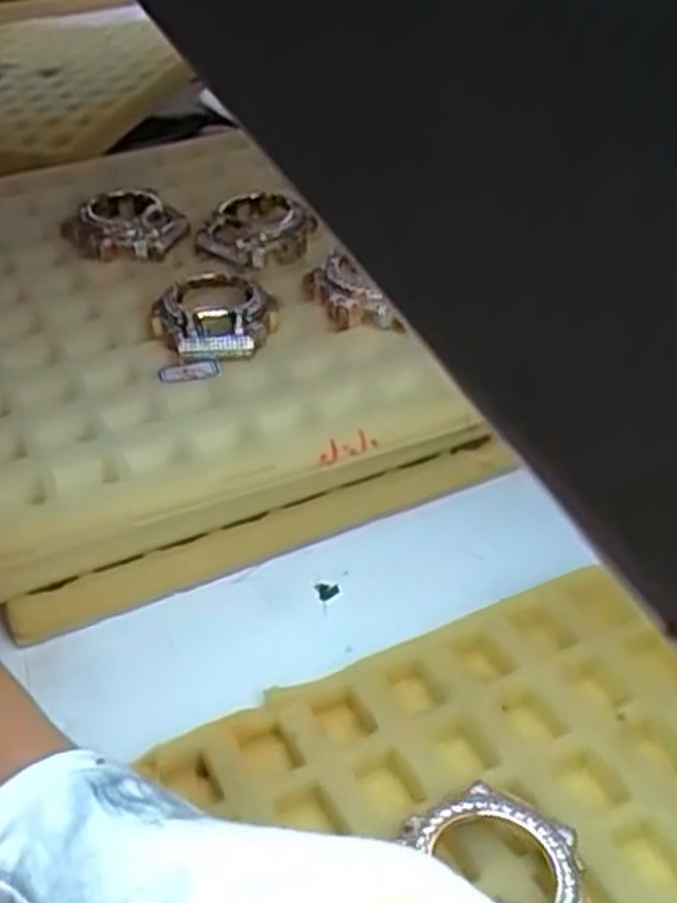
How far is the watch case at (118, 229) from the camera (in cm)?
42.7
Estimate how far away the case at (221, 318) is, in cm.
37.0
